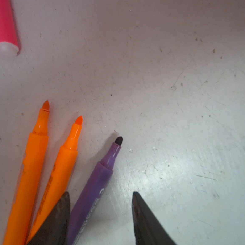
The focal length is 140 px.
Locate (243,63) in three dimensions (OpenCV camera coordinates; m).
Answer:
(0.116, -0.054, 0.158)

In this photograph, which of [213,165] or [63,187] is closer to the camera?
[63,187]

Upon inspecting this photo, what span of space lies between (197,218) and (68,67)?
16.8cm

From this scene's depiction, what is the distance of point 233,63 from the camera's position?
0.155 meters

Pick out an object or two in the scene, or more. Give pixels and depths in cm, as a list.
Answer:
- purple pen [94, 189]: 10.6 cm

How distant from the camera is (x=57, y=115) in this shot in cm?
11.3

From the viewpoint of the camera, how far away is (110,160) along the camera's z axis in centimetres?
11.5

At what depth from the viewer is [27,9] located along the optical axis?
0.112 metres

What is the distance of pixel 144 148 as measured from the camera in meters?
0.129

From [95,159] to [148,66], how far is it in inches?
3.64

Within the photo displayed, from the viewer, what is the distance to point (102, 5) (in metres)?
0.129

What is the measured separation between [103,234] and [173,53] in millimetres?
163

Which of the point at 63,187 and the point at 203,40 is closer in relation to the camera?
the point at 63,187

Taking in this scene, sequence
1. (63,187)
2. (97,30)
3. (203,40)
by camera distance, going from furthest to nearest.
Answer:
(203,40) > (97,30) > (63,187)

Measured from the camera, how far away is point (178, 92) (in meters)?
0.140

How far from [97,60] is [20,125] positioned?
85 millimetres

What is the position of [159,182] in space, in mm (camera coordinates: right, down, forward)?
(31, 49, 131)

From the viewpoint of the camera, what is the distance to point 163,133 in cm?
13.4
